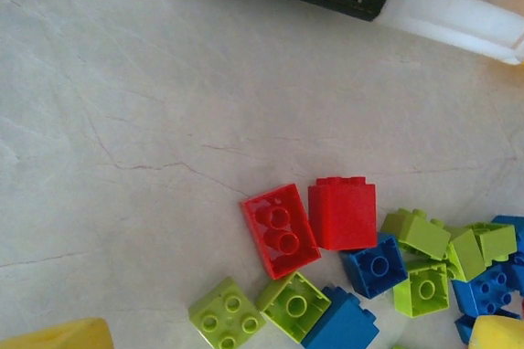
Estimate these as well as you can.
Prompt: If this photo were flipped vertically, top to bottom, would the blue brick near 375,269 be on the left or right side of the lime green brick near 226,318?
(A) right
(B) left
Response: A

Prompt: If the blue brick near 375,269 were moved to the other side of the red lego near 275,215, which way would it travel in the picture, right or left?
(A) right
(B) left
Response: B

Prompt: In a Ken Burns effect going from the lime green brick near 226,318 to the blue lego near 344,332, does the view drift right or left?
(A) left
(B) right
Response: B

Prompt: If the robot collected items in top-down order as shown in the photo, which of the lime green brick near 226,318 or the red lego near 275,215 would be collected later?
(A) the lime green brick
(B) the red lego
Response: A

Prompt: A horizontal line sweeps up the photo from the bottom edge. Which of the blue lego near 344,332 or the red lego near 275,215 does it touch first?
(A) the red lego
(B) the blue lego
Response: B

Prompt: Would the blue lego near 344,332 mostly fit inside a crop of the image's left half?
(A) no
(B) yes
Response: A

